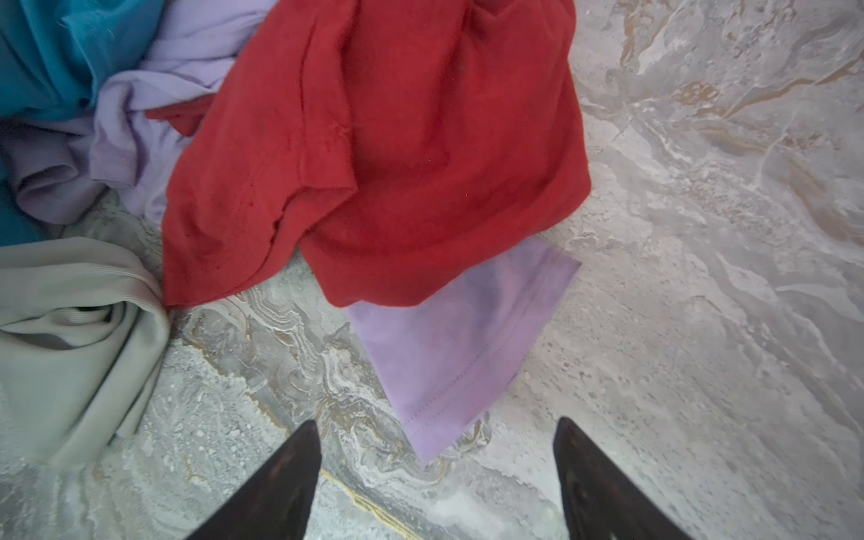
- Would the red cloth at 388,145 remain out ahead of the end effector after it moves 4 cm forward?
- Yes
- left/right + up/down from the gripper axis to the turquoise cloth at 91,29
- Left: 19.8 cm, up: 12.2 cm
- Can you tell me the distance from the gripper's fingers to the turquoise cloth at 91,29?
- 28.0 cm
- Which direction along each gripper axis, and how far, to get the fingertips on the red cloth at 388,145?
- Left: 1.6 cm, up: 7.3 cm, forward: 6.3 cm
